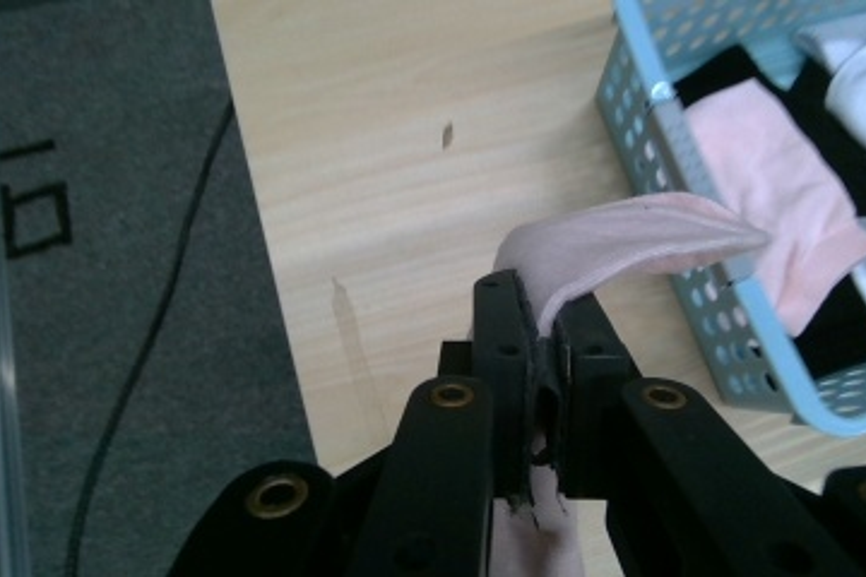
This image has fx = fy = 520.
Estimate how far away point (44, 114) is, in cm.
97.7
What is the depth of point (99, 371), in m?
0.877
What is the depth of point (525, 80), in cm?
30.7
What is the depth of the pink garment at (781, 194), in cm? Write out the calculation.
Real size ≈ 11.7 cm
Edge pixels: (724, 90), (831, 284)
Size in pixels = √((831 - 724)² + (284 - 90)²) = 222 px
Distance = focal length · real size / size in pixels = 520 · 11.7 / 222 = 27.4 cm
